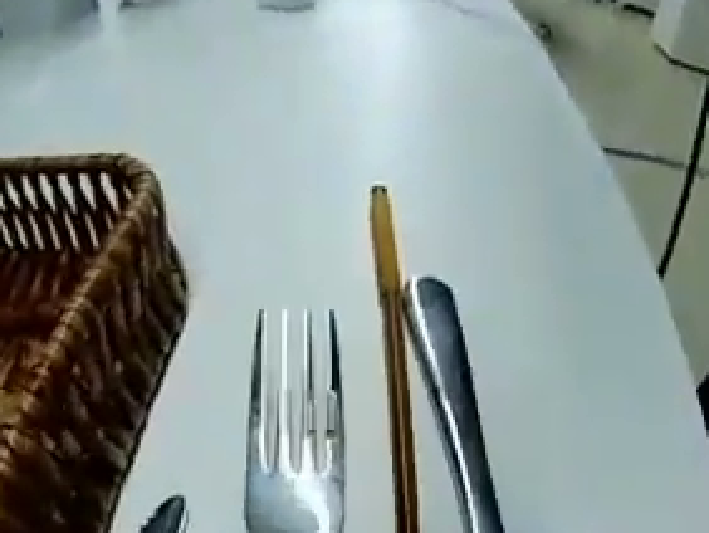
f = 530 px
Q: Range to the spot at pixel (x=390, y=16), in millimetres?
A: 448 millimetres
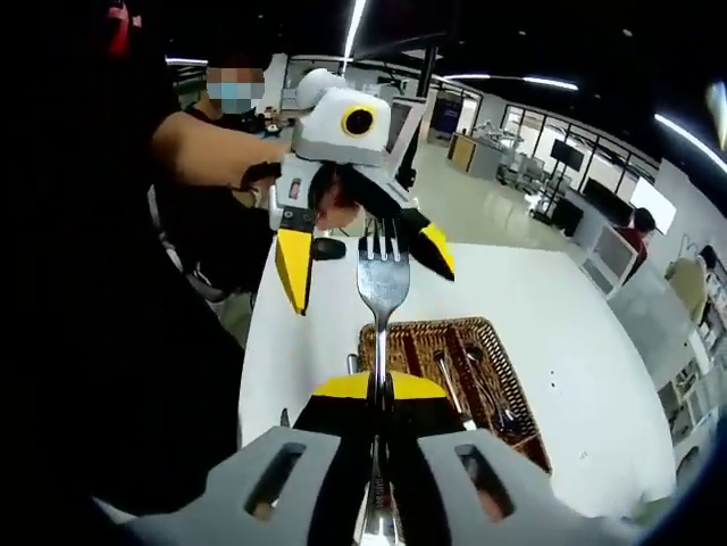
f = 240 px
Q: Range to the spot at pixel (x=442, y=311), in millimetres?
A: 501 millimetres
